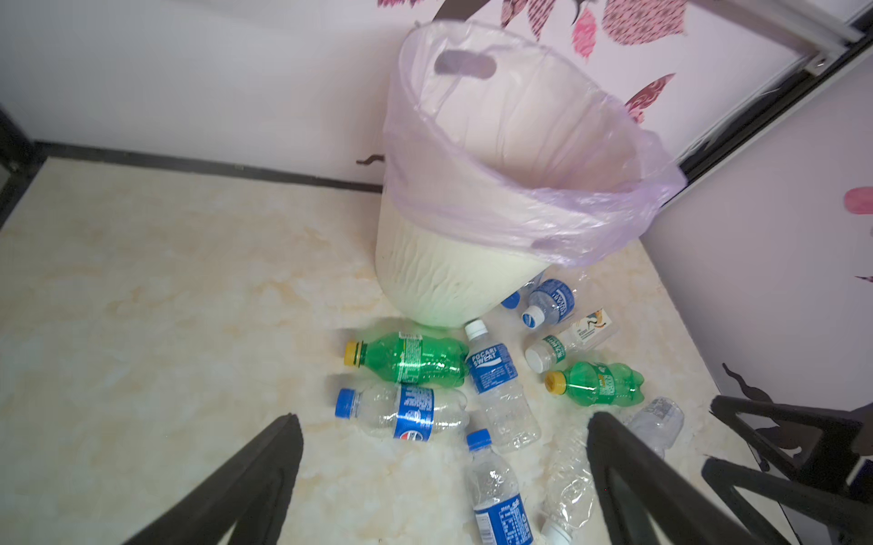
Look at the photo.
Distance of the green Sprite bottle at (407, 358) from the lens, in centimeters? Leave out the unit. 38.0
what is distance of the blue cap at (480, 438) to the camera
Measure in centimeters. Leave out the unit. 38.3
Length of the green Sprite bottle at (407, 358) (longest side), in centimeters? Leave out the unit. 15.6
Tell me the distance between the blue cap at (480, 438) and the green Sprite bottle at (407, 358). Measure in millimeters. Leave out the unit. 132
